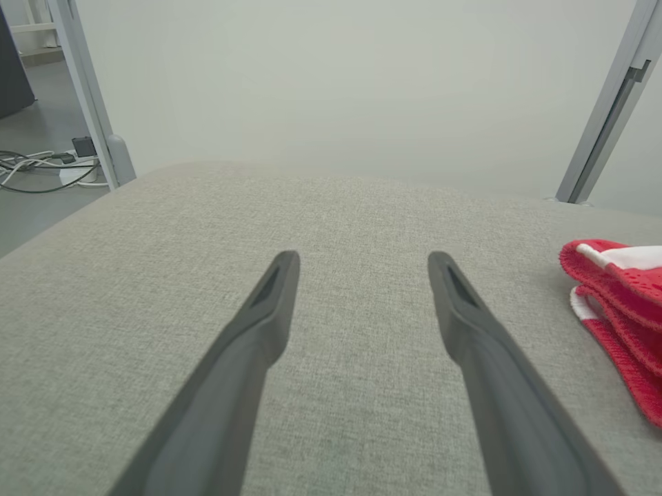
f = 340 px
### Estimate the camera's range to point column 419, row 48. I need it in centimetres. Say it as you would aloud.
fifty-five centimetres

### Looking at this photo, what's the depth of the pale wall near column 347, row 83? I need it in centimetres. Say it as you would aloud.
sixty-two centimetres

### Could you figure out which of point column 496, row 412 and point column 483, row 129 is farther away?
point column 483, row 129

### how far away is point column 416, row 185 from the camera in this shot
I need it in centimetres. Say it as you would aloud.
thirty-nine centimetres

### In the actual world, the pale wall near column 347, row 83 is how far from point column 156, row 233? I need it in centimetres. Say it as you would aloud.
forty-seven centimetres

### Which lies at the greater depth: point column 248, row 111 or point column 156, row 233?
point column 248, row 111

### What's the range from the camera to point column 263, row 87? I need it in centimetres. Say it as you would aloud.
sixty-seven centimetres

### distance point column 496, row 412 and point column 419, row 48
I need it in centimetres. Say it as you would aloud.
sixty-three centimetres

